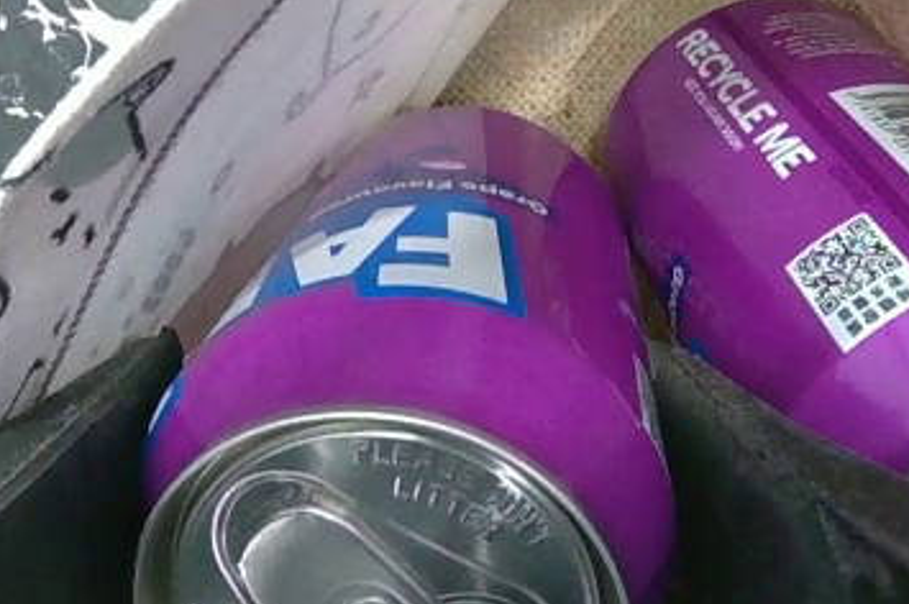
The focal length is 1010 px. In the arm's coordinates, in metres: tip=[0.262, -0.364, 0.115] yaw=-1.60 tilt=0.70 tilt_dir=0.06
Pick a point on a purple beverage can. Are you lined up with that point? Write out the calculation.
Purple beverage can: at (410, 390)
Spot straight below the gripper: (414, 369)
Offset right in the image ~ 0.004 m
Offset up in the image ~ 0.012 m, ignoring height (the point only appears below the landing spot because of the viewpoint)
Image right, in the arm's axes = (cos(yaw), sin(yaw)) = (cos(-1.60), sin(-1.60)) = (-0.029, -1.000)
Image up, in the arm's axes = (-sin(yaw), cos(yaw)) = (1.000, -0.029)
Move = offset right * image right + offset up * image up = 0.004 * (-0.029, -1.000) + 0.012 * (1.000, -0.029) = (0.012, -0.004) m
Goal = tip + move = (0.262, -0.364) + (0.012, -0.004) = (0.274, -0.368) m
Distance to move = sqrt(0.012**2 + (-0.004)**2) = 0.013 m
Lined up (within 0.02 m)? 0.013 < 0.02, so yes
